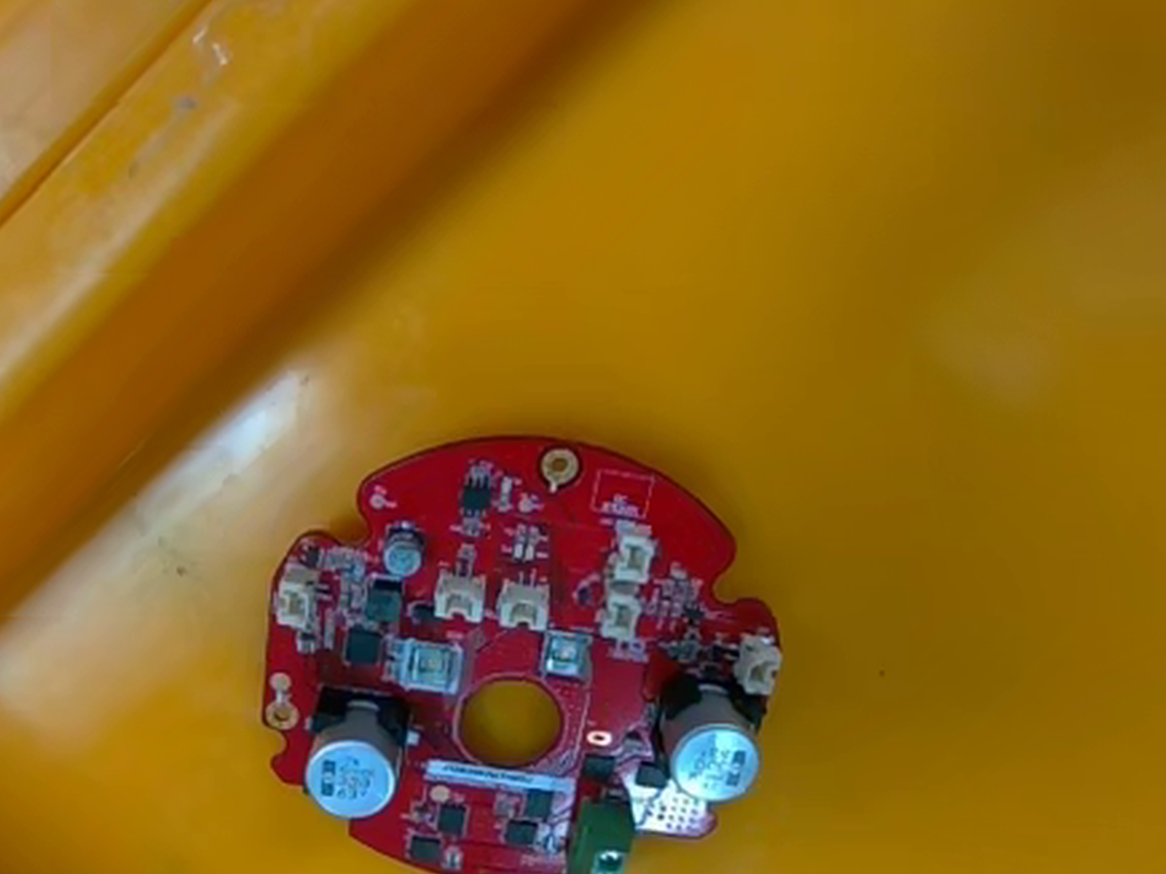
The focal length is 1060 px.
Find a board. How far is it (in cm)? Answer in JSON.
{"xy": [518, 671], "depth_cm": 19.0}
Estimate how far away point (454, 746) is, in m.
0.197
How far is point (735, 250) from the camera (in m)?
0.183
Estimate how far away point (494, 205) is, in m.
0.180
